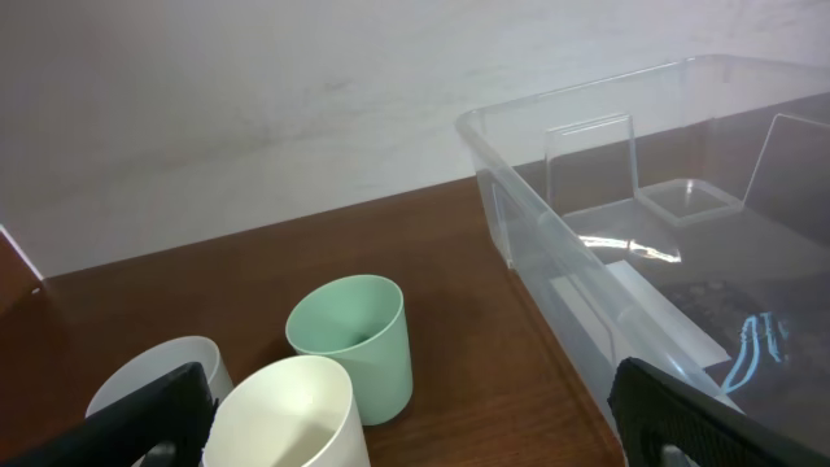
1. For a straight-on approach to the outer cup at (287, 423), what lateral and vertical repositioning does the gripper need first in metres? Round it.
left 0.08 m, down 0.14 m
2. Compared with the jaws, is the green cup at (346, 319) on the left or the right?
left
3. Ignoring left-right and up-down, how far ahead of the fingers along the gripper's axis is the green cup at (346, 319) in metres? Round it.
0.19 m
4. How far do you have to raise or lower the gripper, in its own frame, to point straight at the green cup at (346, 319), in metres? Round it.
down 0.13 m
